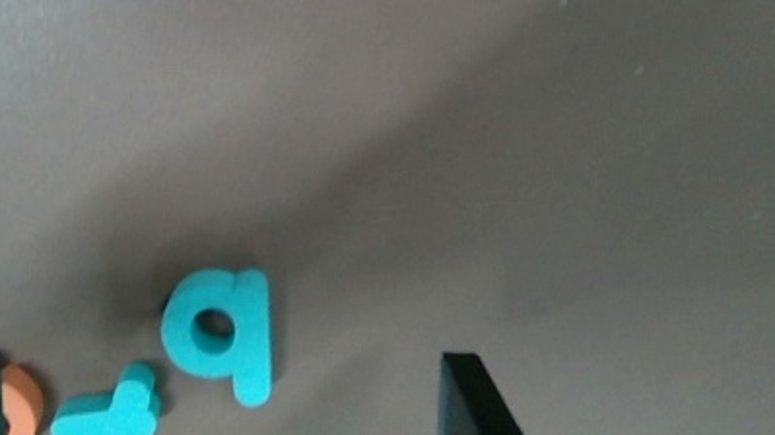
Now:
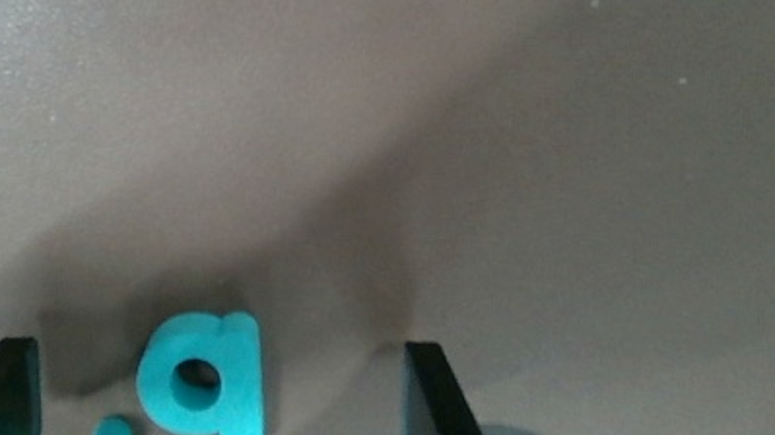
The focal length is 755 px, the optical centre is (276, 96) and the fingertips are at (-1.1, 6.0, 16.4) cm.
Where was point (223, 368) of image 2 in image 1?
[237, 318]
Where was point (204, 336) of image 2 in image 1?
[221, 290]
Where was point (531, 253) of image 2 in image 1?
[508, 220]
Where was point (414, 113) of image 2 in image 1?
[407, 97]
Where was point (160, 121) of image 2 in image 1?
[185, 100]
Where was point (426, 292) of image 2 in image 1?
[417, 253]
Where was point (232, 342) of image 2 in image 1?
[244, 295]
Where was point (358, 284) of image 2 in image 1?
[357, 246]
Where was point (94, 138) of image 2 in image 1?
[127, 115]
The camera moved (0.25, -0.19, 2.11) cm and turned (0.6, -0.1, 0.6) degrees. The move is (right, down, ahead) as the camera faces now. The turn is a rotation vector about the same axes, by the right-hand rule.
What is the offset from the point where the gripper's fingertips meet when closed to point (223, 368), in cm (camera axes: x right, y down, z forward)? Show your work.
Match in image 1: (237, 318)
Lens distortion: small
Corrected for the turn = (237, 318) rotated by (-0.6, 0.1, -0.6) degrees = (241, 327)
Shift in y = 327 - 368 = -41 px
Pixels from centre = 327 - 96 = 231 px
Depth = (focal length * move down - pixels from centre * move ahead) / shift = (755 * (-0.19) - 231 * 2.11) / (-41) = (-143.45 - 487.41) / (-41) = -630.86 / (-41) = 15.4 cm
Right of the camera = (x - centre x) * depth / focal length = (223 - 276) * 15.4 / 755 = -1.1 cm
Down from the camera = (y - centre y) * depth / focal length = (368 - 96) * 15.4 / 755 = 5.5 cm
From the fingertips = (right, down, depth) - fingertips = (-1.1, 5.5, 15.4) - (-1.1, 6.0, 16.4) = (0.0, -0.5, -1.0) cm
Would the fingertips close on that exact spot? yes
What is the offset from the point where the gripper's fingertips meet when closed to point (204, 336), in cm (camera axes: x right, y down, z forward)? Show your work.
Match in image 1: (221, 290)
Lens distortion: small
Corrected for the turn = (221, 290) rotated by (-0.6, 0.1, -0.6) degrees = (224, 299)
Shift in y = 299 - 336 = -37 px
Pixels from centre = 299 - 96 = 203 px
Depth = (focal length * move down - pixels from centre * move ahead) / shift = (755 * (-0.19) - 203 * 2.11) / (-37) = (-143.45 - 428.33) / (-37) = -571.78 / (-37) = 15.5 cm
Right of the camera = (x - centre x) * depth / focal length = (204 - 276) * 15.5 / 755 = -1.5 cm
Down from the camera = (y - centre y) * depth / focal length = (336 - 96) * 15.5 / 755 = 4.9 cm
From the fingertips = (right, down, depth) - fingertips = (-1.5, 4.9, 15.5) - (-1.1, 6.0, 16.4) = (-0.4, -1.1, -0.9) cm
Would the fingertips close on that exact spot? maybe
